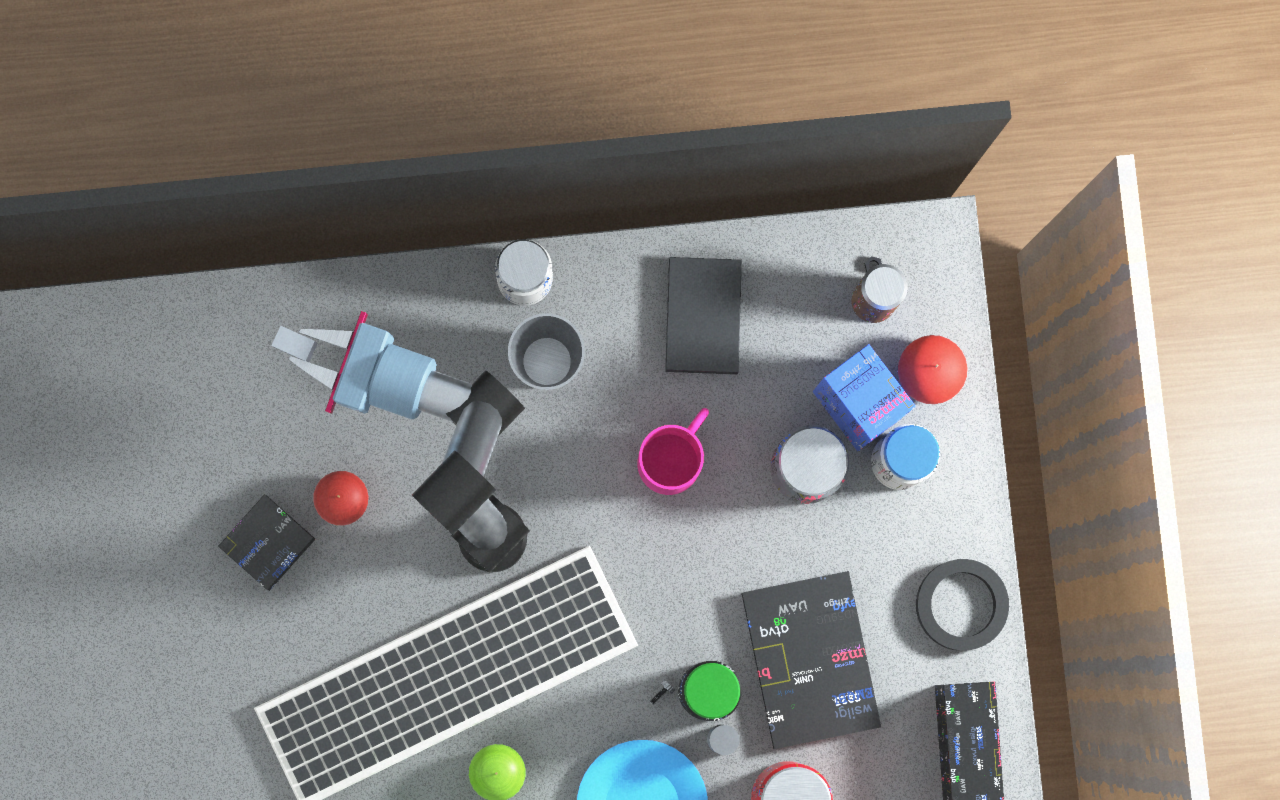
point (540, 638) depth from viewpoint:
3.62 m
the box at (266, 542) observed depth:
3.61 m
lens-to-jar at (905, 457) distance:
3.53 m
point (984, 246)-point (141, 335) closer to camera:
point (141, 335)
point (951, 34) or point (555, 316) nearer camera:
point (555, 316)
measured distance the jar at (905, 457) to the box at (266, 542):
0.75 m
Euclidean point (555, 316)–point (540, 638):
0.38 m
